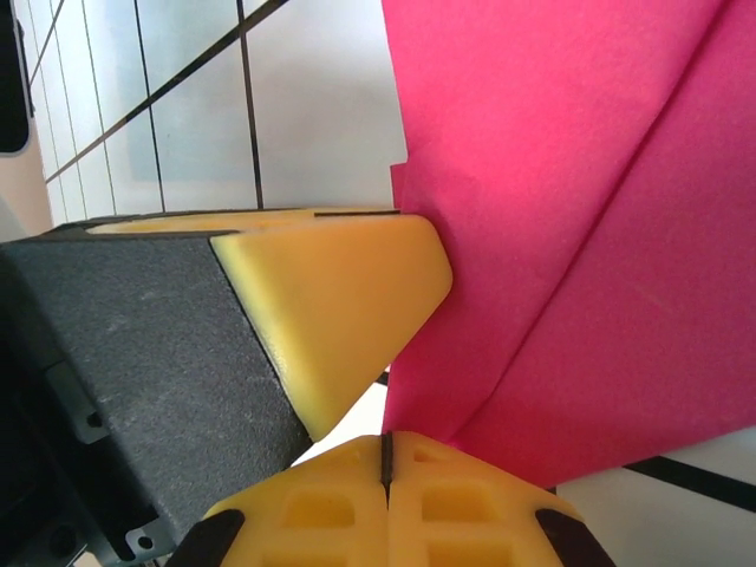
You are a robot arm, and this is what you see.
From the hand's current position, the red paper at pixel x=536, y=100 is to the right.
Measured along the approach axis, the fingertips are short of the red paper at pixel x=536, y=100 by 0.5 inches.
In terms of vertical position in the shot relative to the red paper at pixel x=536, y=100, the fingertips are further down.
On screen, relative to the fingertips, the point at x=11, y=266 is higher.
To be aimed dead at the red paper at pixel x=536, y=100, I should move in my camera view up.
